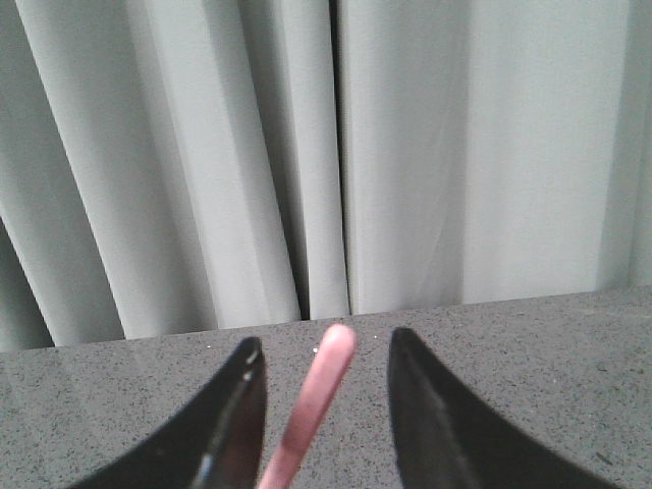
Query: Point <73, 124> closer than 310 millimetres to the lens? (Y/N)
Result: N
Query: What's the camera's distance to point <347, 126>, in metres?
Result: 0.437 metres
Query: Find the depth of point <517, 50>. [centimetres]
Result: 42.6 centimetres
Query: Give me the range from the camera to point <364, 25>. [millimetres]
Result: 397 millimetres
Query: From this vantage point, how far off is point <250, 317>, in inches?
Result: 20.7 inches
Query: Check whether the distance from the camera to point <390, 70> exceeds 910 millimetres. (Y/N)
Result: N
